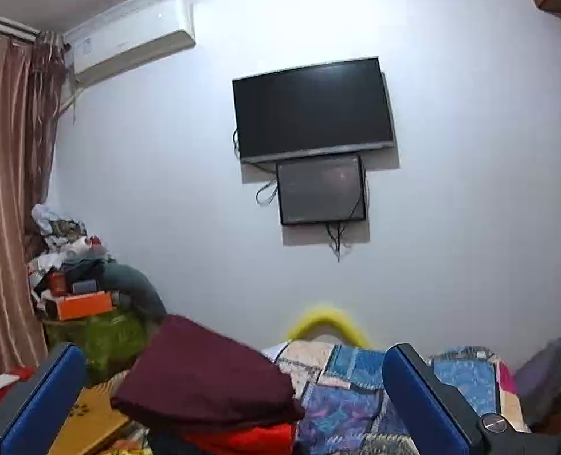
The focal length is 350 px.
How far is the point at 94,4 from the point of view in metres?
1.68

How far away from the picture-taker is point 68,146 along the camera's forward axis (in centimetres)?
196.6

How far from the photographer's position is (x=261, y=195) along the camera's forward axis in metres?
1.68

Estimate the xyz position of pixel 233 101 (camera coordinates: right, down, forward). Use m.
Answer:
(-0.214, -0.614, 1.632)

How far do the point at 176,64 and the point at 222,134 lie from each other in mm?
524

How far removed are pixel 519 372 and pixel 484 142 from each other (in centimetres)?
109.5

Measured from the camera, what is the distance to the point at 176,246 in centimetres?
179.2

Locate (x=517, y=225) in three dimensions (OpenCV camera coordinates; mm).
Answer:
(1125, -30, 1395)

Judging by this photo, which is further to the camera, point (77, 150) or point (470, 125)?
point (77, 150)

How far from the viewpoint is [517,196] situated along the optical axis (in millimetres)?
1389

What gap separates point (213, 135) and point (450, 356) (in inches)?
56.80

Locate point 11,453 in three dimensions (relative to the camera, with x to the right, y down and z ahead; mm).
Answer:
(-80, 70, 68)

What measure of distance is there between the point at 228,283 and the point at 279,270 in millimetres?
272

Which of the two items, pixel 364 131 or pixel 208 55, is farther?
pixel 208 55

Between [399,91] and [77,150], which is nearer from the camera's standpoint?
[399,91]

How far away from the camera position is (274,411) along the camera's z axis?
436 mm

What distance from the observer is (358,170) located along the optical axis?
1.50 metres

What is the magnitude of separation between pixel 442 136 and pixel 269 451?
1.49 meters

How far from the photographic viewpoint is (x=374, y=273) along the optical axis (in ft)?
5.16

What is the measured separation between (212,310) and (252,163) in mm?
773

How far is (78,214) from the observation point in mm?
1945
